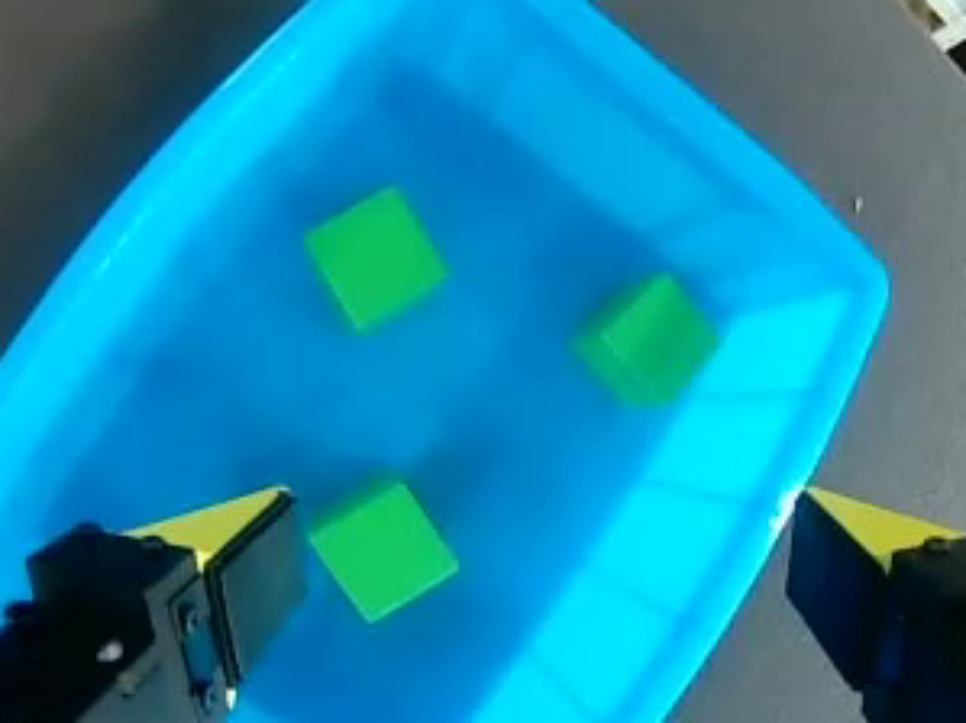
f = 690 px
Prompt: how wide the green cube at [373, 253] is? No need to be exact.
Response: 3 centimeters

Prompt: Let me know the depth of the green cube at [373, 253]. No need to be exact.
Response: 17 centimeters

